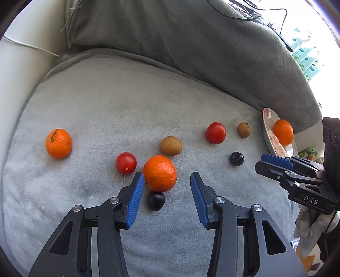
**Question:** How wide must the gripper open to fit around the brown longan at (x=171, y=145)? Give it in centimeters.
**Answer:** 2.9 cm.

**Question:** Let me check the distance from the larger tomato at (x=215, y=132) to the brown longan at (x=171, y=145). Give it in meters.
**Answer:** 0.073 m.

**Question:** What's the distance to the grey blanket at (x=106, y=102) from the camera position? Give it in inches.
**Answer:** 6.9 in.

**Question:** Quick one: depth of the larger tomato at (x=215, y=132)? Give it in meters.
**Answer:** 0.185 m.

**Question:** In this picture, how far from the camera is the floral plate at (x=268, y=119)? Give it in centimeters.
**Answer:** 28.7 cm.

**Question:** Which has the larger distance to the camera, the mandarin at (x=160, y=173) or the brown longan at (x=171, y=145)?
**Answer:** The brown longan.

